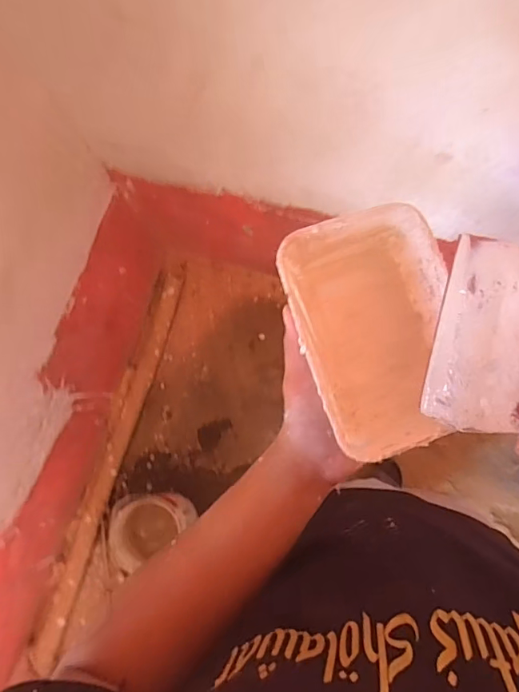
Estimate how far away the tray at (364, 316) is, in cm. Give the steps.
Endpoints: (344, 215), (413, 449)
Actual size ~ 18.7 cm
Apparent size = sqrt((413 - 344)**2 + (449 - 215)**2) = 244 px
Focal length ~ 480 px
Depth = focal length * actual size / apparent size = 480 * 18.7 / 244 = 36.8 cm
